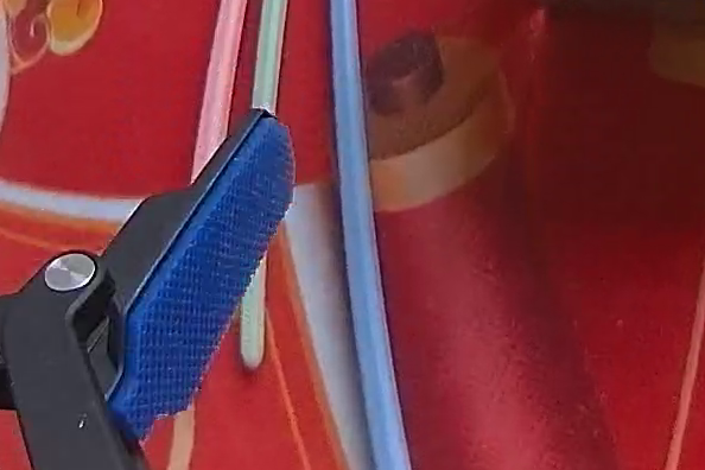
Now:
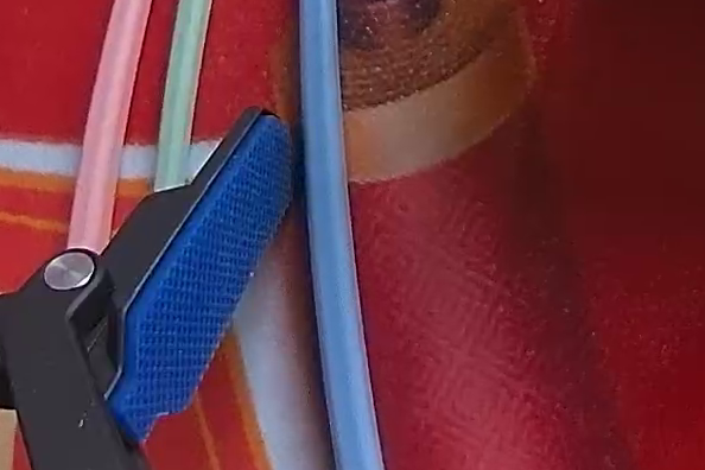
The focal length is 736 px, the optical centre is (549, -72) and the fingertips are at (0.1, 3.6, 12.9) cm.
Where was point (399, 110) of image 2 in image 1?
[417, 157]
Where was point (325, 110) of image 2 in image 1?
[363, 160]
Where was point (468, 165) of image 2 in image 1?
[467, 193]
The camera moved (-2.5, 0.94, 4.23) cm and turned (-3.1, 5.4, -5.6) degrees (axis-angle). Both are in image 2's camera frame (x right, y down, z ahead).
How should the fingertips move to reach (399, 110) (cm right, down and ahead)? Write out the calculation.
In image 1: (417, 157)
Lens distortion: small
Without the rotation = (417, 157) rotated by (3.1, -5.4, 5.6) degrees = (326, 101)
Shift in x = 326 - 399 = -73 px
Pixels from centre = 326 - 549 = -223 px
Depth = (focal length * move right - pixels from centre * move ahead) / shift = (736 * (-2.5) - (-223) * 4.23) / (-73) = (-1840 - (-943.29)) / (-73) = -896.71 / (-73) = 12.3 cm
Right of the camera ≈ -2.6 cm
Down from the camera ≈ 3.2 cm
From the fingertips = (right, down, depth) - fingertips = (-2.6, 3.2, 12.3) - (0.1, 3.6, 12.9) = (-2.7, -0.4, -0.6) cm
Would the fingertips close on that exact spot? maybe
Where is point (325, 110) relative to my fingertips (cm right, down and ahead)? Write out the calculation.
In image 1: (363, 160)
Lens distortion: too large to triangulate
Depth ≈ 11.7 cm
Right of the camera ≈ -3.8 cm
Down from the camera ≈ 3.1 cm
From the fingertips = (right, down, depth) - fingertips = (-3.8, 3.1, 11.7) - (0.1, 3.6, 12.9) = (-3.9, -0.5, -1.2) cm
Would the fingertips close on that exact spot? maybe
